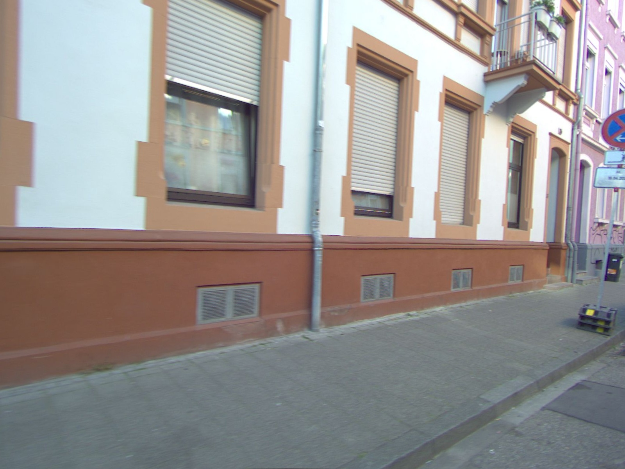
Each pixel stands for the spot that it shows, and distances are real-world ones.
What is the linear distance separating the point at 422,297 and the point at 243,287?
3.76m

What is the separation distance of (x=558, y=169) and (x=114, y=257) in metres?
12.4

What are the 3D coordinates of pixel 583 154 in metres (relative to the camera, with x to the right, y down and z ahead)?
(8.75, -2.50, 13.03)

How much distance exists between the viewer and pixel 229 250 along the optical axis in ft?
13.7

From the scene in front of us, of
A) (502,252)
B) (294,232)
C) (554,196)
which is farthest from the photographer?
(554,196)

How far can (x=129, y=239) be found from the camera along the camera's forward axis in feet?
11.2

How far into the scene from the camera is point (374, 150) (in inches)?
246

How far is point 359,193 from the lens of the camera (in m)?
6.61

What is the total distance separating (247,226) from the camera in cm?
443

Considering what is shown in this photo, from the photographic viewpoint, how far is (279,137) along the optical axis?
4697mm

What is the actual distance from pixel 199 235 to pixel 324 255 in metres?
1.85

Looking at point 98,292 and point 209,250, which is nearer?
point 98,292

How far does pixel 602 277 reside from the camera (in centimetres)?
1359

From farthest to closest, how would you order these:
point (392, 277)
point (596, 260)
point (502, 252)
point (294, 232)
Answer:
point (596, 260) → point (502, 252) → point (392, 277) → point (294, 232)

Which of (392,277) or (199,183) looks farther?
(392,277)

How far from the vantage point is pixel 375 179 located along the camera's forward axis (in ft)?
20.7

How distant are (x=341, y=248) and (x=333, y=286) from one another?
0.52 metres

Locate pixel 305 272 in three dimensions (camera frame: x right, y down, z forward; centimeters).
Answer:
(-10, 48, 498)

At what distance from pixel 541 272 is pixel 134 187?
36.3 ft

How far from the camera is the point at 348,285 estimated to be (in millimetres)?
5537

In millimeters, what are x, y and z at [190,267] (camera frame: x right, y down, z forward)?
(-1254, 324, 3860)

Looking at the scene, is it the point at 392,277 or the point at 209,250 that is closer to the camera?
the point at 209,250

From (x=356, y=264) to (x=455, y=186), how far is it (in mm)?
3610
